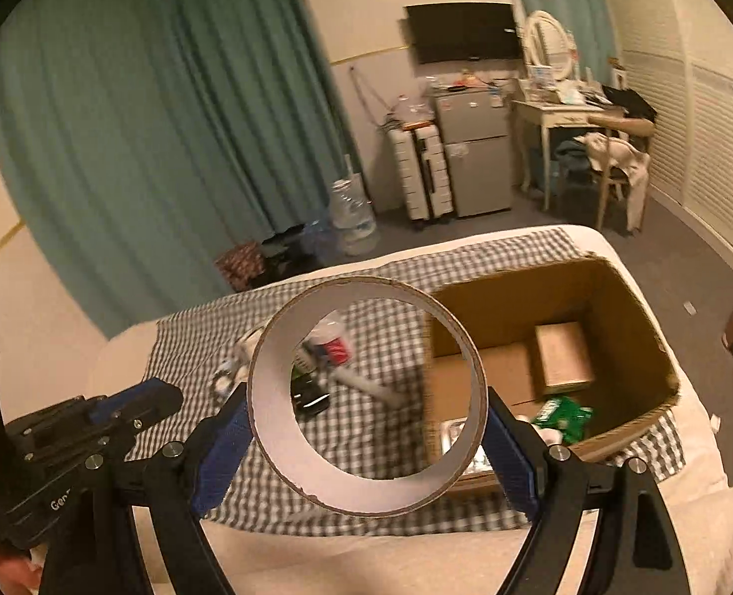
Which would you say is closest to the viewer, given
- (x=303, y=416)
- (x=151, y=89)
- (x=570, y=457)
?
(x=570, y=457)

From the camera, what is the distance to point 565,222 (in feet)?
5.066

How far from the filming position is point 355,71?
5.201 feet

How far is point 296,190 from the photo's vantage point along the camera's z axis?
7.156ft

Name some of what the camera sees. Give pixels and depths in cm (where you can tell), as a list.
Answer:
- open cardboard box (632, 319)
- white tape roll (278, 417): 11.0 cm

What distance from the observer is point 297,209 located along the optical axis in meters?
2.277

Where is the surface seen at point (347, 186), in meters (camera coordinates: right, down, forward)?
(-0.109, -0.624, 1.652)

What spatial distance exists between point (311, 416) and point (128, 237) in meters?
1.168

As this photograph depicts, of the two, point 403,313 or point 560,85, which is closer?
point 403,313

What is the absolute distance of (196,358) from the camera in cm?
62.4

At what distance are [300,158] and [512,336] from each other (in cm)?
203.5

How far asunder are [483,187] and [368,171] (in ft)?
2.650

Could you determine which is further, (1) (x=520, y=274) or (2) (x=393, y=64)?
(2) (x=393, y=64)

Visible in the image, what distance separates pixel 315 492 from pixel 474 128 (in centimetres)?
183.0

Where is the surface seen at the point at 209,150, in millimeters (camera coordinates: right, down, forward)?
(-1079, -1017, 1739)

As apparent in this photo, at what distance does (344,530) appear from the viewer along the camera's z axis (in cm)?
30.8

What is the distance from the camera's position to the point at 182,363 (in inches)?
24.65

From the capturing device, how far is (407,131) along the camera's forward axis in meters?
1.500
